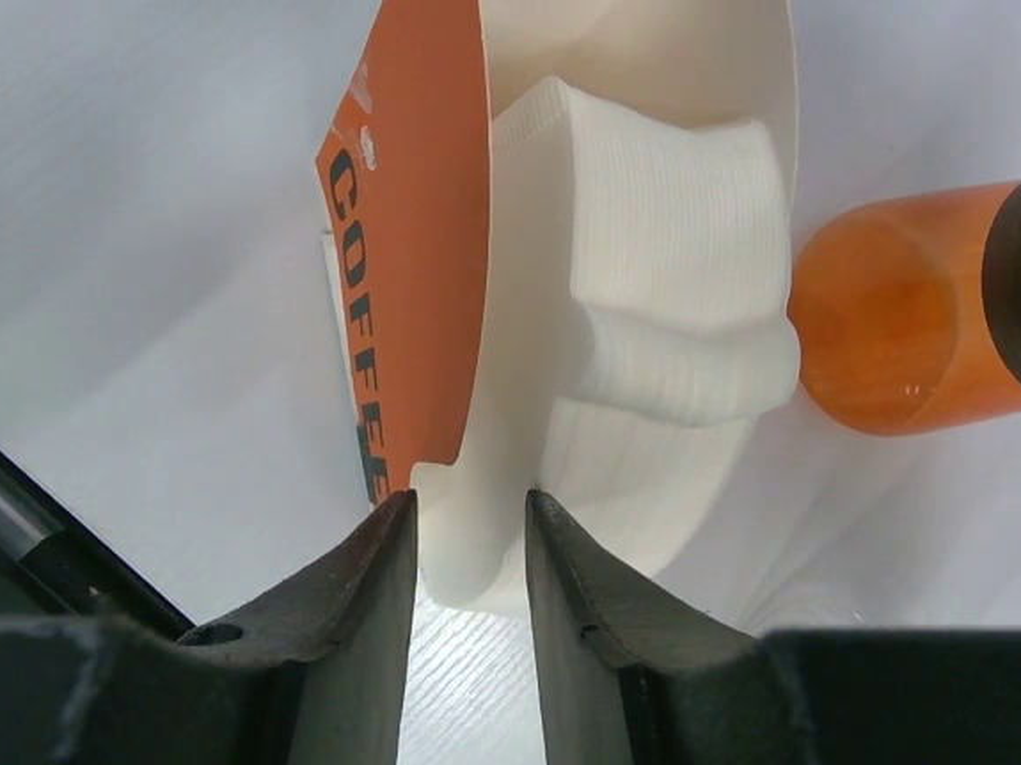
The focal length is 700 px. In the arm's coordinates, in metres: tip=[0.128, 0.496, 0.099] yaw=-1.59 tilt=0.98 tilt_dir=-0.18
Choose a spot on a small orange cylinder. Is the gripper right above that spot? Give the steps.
Small orange cylinder: pixel (915, 288)
Spot straight below the gripper: (466, 507)
Offset right in the image: about 0.149 m
Offset up in the image: about 0.065 m
Image right, in the arm's axes = (cos(yaw), sin(yaw)) = (cos(-1.59), sin(-1.59)) = (-0.019, -1.000)
Image up, in the arm's axes = (-sin(yaw), cos(yaw)) = (1.000, -0.019)
Move = offset right * image right + offset up * image up = 0.149 * (-0.019, -1.000) + 0.065 * (1.000, -0.019) = (0.062, -0.150) m
Target = tip + move = (0.128, 0.496) + (0.062, -0.150) = (0.190, 0.346) m
Length of the move = sqrt(0.062^2 + (-0.150)^2) = 0.162 m
Lined up (within 0.02 m)? 0.162 >= 0.02, so no
